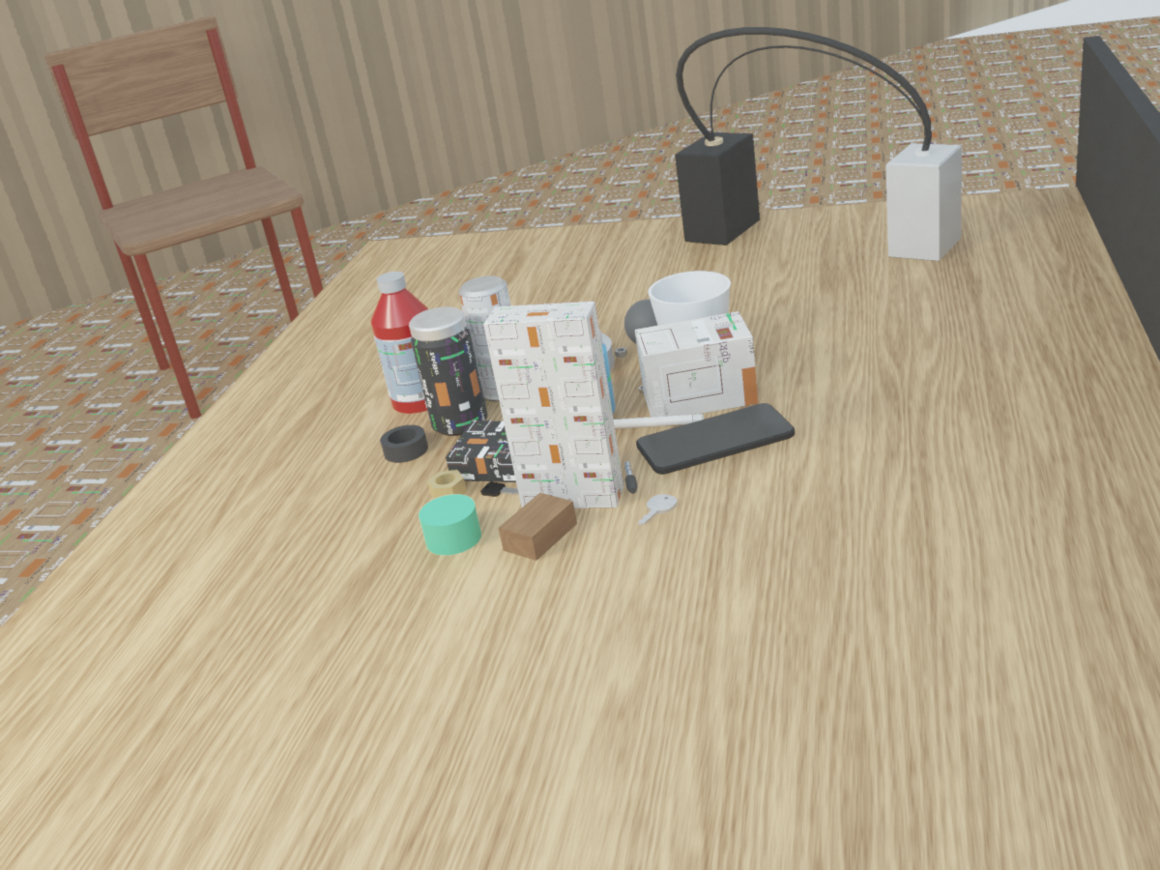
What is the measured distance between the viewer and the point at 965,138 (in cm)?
394.8

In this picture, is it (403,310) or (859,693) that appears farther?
(403,310)

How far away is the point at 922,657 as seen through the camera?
0.870 meters

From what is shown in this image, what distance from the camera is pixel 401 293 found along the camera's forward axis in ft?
4.263

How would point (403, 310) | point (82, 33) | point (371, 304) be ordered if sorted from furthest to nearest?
point (82, 33) → point (371, 304) → point (403, 310)

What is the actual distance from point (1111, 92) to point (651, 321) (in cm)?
60.5

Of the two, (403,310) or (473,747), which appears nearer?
(473,747)

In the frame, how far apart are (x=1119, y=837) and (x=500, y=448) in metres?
0.662

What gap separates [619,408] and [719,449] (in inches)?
6.37

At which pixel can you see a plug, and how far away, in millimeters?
[630,478], 1130 millimeters

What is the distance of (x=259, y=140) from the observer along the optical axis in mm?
3939

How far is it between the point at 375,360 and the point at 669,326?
0.424 metres

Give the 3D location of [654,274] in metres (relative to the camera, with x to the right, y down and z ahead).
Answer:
(0.101, -0.217, 1.603)

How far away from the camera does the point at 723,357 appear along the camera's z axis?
3.982 feet

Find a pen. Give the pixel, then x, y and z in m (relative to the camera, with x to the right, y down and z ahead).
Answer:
[656, 421], at (0.079, -0.013, 1.227)

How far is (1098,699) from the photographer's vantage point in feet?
2.651

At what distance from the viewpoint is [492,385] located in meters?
1.324

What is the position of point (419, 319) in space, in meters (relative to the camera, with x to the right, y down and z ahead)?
(-0.169, -0.121, 1.245)

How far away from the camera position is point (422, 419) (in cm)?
133.0
